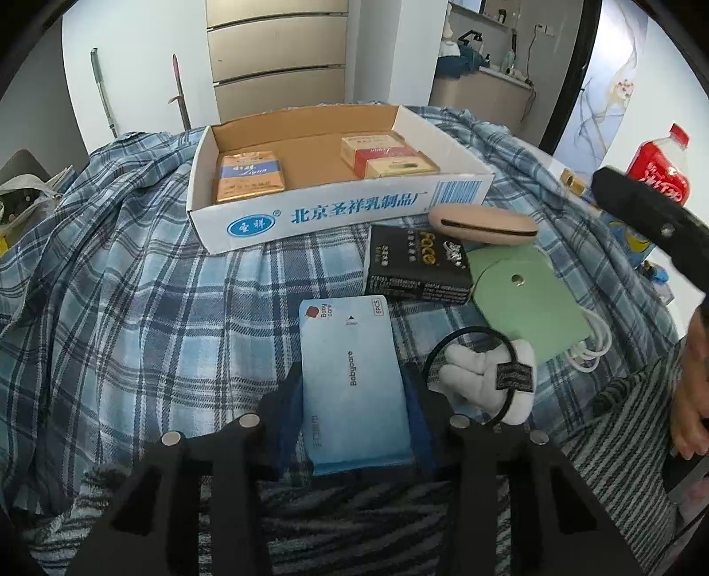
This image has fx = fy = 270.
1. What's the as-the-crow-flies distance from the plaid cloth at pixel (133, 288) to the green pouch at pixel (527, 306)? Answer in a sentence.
The 3D distance between the plaid cloth at pixel (133, 288) and the green pouch at pixel (527, 306) comes to 272 mm.
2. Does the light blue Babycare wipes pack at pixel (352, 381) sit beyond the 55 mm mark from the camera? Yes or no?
Yes
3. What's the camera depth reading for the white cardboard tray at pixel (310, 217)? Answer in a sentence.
In camera coordinates, the white cardboard tray at pixel (310, 217) has a depth of 174 mm.
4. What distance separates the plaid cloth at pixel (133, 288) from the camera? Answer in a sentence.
Measured from the camera, the plaid cloth at pixel (133, 288) is 150 mm away.
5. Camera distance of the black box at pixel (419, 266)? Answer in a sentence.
The black box at pixel (419, 266) sits 152 mm from the camera.
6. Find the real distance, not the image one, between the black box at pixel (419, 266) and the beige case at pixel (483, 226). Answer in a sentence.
The distance separating the black box at pixel (419, 266) and the beige case at pixel (483, 226) is roughly 47 mm.
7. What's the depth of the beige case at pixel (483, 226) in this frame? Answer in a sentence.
Along the camera's viewing axis, the beige case at pixel (483, 226) is 144 mm out.
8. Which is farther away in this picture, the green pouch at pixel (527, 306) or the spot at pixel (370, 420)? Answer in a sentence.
Of the green pouch at pixel (527, 306) and the spot at pixel (370, 420), the one farther from the camera is the green pouch at pixel (527, 306).
